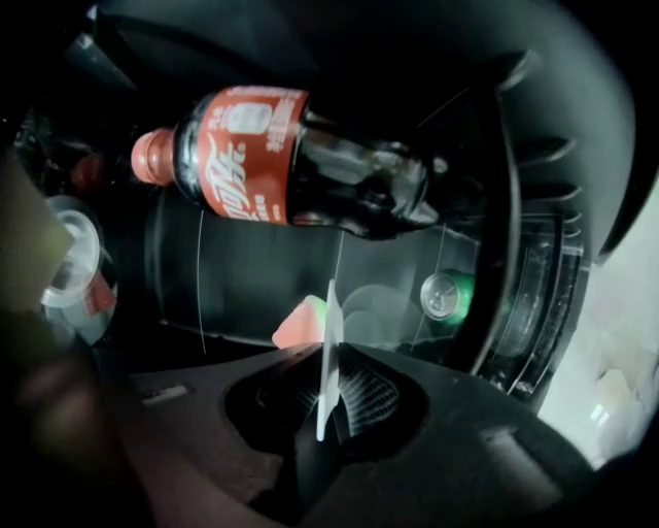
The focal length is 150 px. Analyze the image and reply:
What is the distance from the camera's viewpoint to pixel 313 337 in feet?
0.41

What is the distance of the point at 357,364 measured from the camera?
0.08 meters

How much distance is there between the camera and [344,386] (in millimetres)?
91

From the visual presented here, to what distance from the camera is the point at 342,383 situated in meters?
0.09

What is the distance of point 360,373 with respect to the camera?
2.92 inches

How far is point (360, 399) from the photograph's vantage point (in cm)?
7.4

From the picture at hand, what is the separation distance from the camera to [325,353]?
0.10 meters

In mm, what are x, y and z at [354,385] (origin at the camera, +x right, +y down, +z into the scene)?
(15, 73, 80)

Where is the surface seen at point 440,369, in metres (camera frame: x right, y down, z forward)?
(0.051, 0.049, 0.055)

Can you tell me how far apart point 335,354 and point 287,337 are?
0.06 metres

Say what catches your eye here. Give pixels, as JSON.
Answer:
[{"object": "bottle", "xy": [299, 165]}]

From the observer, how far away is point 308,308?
0.13m
